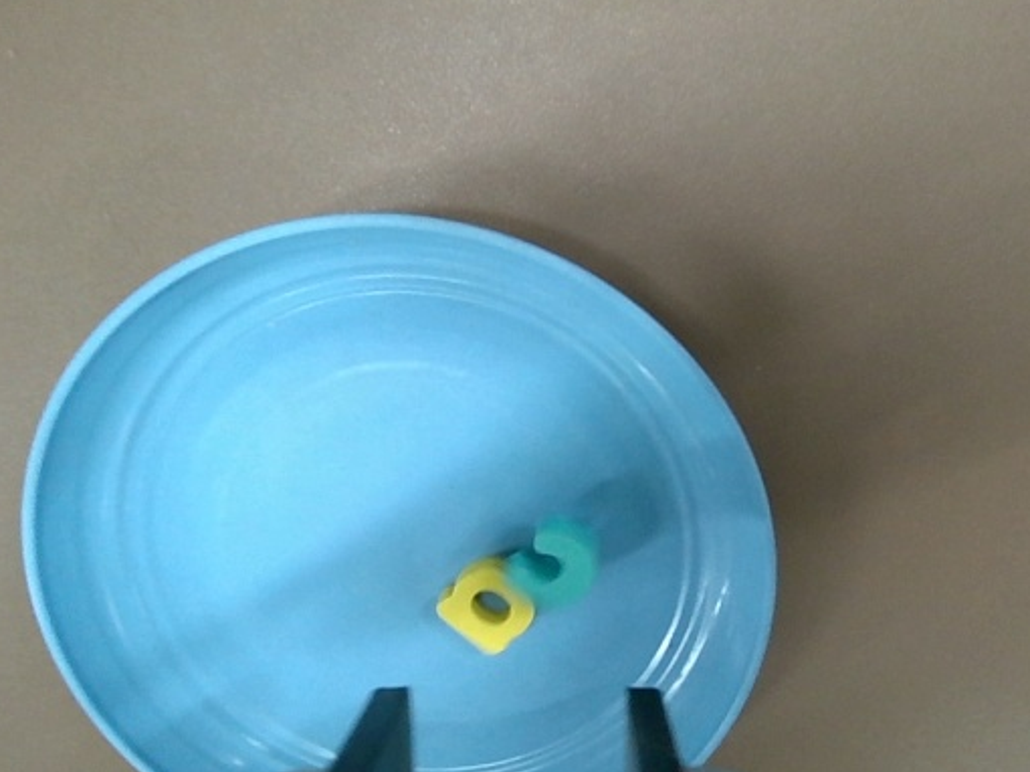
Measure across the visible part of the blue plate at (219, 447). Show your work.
True size ≈ 19.5 cm
Opposite edges: (40, 427), (761, 656)
Size in pixels = √((761 - 40)² + (656 - 427)²) = 756 px
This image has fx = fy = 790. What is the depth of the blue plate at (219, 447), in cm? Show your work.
Depth = focal length × true size / size in pixels = 790 × 19.5 / 756 = 20.4 cm
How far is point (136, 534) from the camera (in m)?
0.219
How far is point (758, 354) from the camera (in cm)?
21.1
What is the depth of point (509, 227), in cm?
20.0
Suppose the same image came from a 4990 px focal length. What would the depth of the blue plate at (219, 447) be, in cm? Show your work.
Depth = focal length × true size / size in pixels = 4990 × 19.5 / 756 = 128.7 cm
